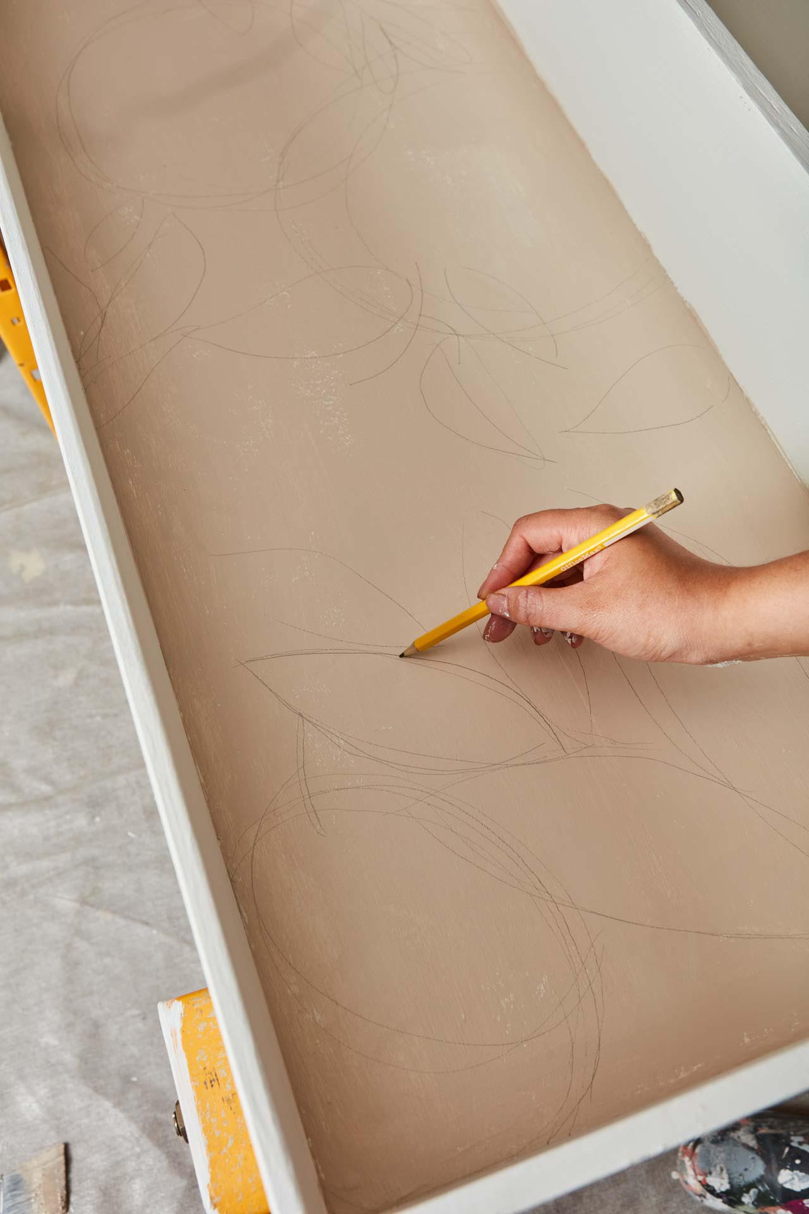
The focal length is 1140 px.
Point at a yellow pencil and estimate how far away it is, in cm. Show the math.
Pixel: (552, 567)
Edges: (399, 654), (681, 494)
Apparent size = √((681 - 399)² + (654 - 494)²) = 324 px
Real size ≈ 16.5 cm
Depth = focal length × real size / apparent size = 1140 × 16.5 / 324 = 58.1 cm
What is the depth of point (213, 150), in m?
0.743
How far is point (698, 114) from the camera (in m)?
0.687
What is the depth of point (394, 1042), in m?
0.501
